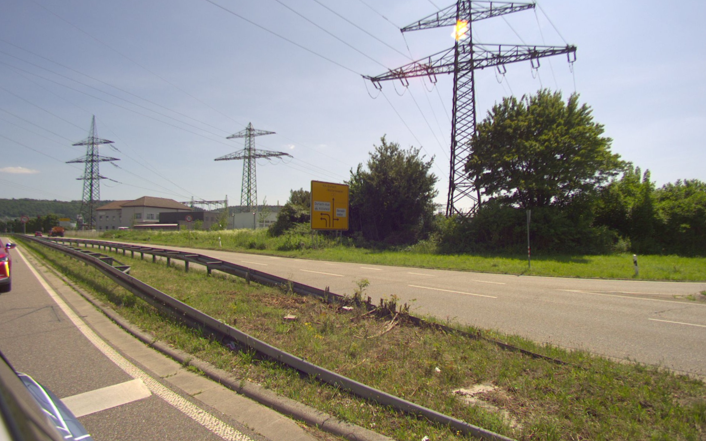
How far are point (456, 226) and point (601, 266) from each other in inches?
324

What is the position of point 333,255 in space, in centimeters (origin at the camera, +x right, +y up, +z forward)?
(-127, -224, 2474)

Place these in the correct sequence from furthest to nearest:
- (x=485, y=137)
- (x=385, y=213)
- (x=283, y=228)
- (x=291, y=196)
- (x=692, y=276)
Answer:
(x=291, y=196) → (x=283, y=228) → (x=385, y=213) → (x=485, y=137) → (x=692, y=276)

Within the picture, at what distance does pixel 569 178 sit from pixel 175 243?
42.1 metres

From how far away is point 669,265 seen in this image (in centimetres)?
1920

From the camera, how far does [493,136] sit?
93.0ft

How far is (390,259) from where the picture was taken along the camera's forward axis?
22.4 metres

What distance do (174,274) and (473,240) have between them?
725 inches

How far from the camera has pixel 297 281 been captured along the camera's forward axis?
1192 cm

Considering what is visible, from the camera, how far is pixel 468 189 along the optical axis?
34.1 meters

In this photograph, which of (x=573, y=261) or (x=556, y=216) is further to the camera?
(x=556, y=216)

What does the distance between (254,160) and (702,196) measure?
232 feet

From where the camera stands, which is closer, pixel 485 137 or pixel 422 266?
pixel 422 266

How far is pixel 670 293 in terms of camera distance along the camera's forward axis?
11432 millimetres

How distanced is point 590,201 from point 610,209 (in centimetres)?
555

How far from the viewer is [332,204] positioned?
2746cm

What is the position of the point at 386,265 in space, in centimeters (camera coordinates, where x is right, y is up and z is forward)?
(185, -237, 2054)

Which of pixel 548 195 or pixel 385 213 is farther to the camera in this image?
pixel 385 213

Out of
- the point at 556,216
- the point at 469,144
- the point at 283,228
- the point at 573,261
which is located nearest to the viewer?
the point at 573,261

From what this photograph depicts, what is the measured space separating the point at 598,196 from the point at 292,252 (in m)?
21.6

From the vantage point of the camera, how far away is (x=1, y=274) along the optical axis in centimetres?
888

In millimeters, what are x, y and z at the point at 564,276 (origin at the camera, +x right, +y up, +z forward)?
(9487, -2431, 16905)

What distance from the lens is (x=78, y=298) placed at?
8.10 meters
